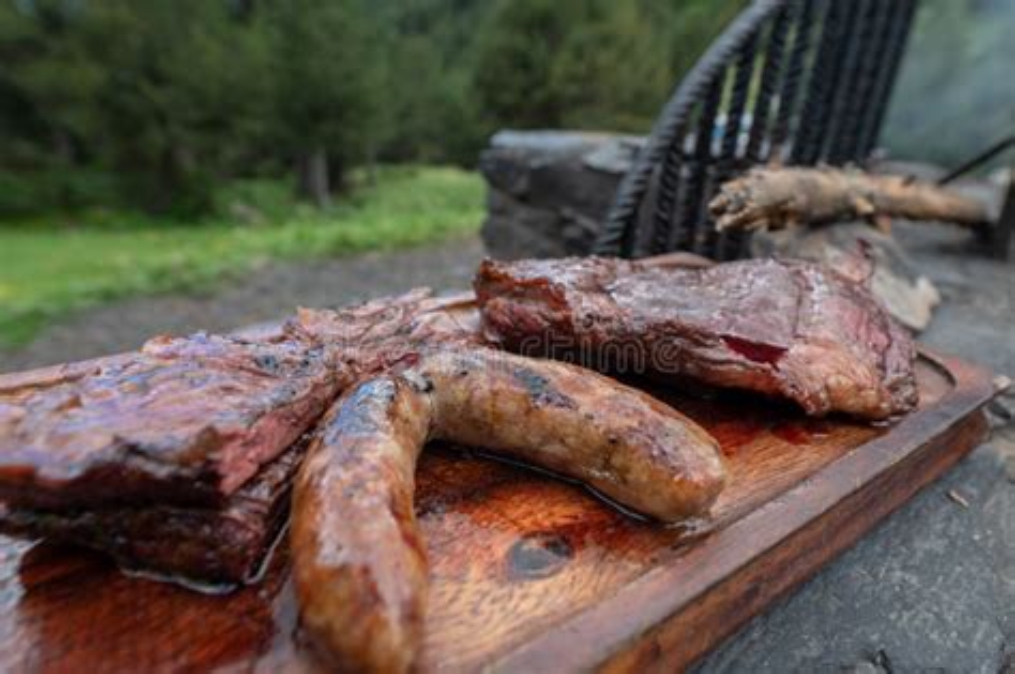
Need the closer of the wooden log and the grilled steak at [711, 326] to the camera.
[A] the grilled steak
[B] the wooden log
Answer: [A] the grilled steak
